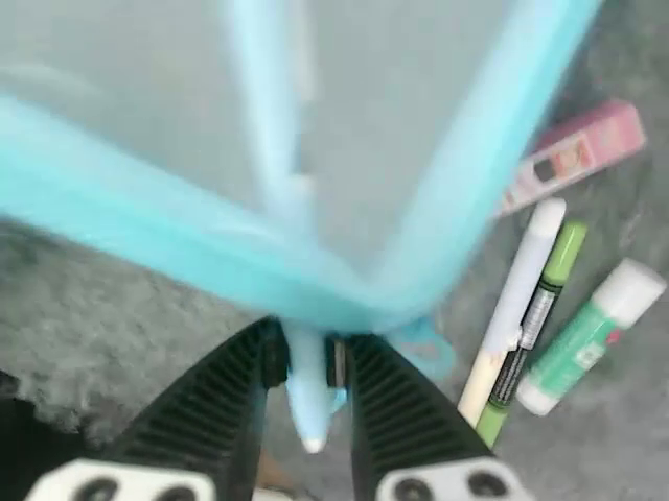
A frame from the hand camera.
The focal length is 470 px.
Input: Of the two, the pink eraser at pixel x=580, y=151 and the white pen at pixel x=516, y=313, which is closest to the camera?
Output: The pink eraser.
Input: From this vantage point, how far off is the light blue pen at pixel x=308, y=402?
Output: 13.4cm.
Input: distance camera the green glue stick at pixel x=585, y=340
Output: 21.4cm.
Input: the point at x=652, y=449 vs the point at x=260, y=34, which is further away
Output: The point at x=652, y=449.
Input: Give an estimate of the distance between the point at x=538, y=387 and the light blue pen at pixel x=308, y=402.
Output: 14.1cm.
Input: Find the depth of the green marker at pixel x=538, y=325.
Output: 22.0cm.
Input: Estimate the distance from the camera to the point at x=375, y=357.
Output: 11.3cm.
